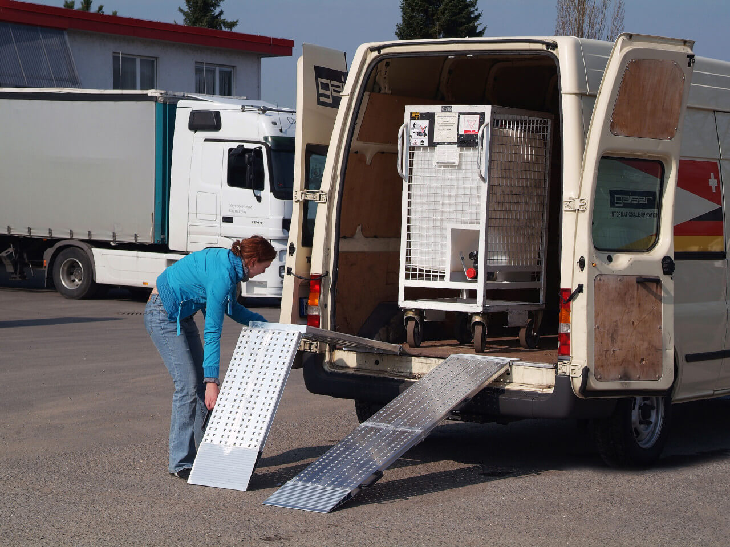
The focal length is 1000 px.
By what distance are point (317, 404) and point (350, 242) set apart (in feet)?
6.31

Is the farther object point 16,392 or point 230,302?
point 16,392

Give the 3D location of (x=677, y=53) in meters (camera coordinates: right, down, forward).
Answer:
(1.90, -1.34, 6.07)

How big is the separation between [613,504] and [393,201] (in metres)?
3.13

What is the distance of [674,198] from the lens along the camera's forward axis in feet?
20.6

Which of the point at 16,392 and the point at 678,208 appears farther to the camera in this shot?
the point at 16,392

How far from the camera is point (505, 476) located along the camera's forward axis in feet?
21.0

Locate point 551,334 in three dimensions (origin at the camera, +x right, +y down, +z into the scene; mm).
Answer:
(1556, 507, 8344)

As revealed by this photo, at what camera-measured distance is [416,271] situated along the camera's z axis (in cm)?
756

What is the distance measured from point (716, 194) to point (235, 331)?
815 cm

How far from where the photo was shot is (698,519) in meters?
5.50

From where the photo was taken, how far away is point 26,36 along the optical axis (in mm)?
24406

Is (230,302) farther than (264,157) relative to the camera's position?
No

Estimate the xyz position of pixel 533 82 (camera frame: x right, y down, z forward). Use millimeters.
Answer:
(1401, -1586, 8305)

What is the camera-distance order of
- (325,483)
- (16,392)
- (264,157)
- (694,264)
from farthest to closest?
(264,157)
(16,392)
(694,264)
(325,483)

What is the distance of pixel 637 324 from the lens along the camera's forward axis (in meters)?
6.05

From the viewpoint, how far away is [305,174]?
7098mm

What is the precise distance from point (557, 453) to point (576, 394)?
1357 mm

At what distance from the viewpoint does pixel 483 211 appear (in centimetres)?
695

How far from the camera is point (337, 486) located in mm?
5609

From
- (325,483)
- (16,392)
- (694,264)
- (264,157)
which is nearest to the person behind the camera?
(325,483)

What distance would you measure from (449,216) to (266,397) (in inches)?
77.8

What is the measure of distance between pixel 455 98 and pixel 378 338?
2.17 meters
